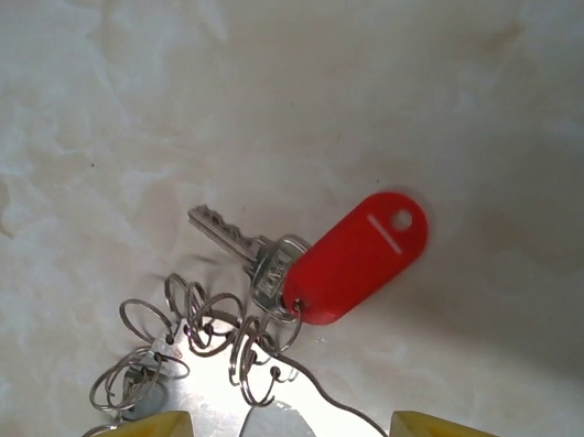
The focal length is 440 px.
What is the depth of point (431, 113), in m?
0.12
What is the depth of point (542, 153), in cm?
10.6
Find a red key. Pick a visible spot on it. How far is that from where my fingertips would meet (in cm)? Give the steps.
Where the fingertips would meet: pixel (291, 432), depth ≈ 9.3 cm
Red key: pixel (380, 237), depth ≈ 12.3 cm
Ahead = object depth − fingertip depth = 12.3 − 9.3 = 3.0 cm
Right of the fingertips ≈ 2.5 cm
Down from the fingertips ≈ -4.4 cm
Straight-line distance = √(ahead² + right² + down²) = √(3.0² + 2.5² + (-4.4)²) = 5.9 cm
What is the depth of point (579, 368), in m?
0.11
